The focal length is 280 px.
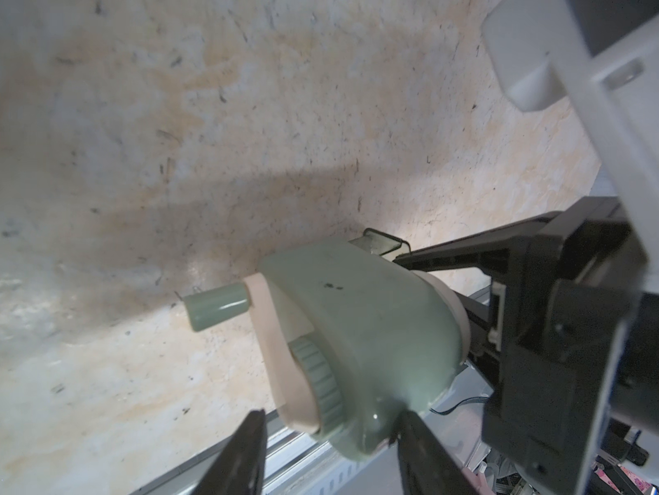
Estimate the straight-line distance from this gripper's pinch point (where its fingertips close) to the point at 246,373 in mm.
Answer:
71

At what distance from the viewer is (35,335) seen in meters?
0.088

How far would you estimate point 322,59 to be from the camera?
0.118 m

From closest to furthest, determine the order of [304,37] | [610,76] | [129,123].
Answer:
[610,76]
[129,123]
[304,37]

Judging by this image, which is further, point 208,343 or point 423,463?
point 208,343

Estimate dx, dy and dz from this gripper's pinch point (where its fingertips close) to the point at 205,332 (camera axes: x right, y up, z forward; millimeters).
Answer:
(-54, 16, 32)

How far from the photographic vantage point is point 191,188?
10.3cm

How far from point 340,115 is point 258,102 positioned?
41mm

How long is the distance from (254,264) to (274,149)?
4.9 cm

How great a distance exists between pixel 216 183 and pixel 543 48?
0.107 m

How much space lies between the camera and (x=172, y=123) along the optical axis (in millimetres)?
93

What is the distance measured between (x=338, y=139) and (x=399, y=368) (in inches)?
3.94

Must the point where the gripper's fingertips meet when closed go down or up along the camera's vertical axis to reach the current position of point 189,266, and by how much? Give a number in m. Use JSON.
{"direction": "up", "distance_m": 0.045}

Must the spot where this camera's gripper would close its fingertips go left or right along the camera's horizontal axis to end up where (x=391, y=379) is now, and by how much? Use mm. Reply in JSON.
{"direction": "right", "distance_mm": 22}

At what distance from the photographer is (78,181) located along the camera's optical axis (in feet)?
0.273

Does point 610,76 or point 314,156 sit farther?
point 314,156

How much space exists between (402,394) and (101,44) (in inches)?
5.06

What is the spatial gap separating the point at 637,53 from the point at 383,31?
3.84 inches

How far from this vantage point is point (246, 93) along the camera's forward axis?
0.105 metres

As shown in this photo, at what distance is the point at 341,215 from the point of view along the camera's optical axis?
154 mm

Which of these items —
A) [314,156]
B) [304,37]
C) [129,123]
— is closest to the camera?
[129,123]

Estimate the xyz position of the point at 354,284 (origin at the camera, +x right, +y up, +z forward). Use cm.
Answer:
(1.0, -1.3, 10.7)

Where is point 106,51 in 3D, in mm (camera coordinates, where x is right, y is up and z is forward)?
(-64, 53, 78)

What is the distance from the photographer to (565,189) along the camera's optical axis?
1.239 ft

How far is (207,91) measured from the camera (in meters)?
0.097

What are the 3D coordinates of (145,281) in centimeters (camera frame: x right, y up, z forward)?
(-7.1, -1.3, 10.4)

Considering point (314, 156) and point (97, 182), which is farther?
point (314, 156)
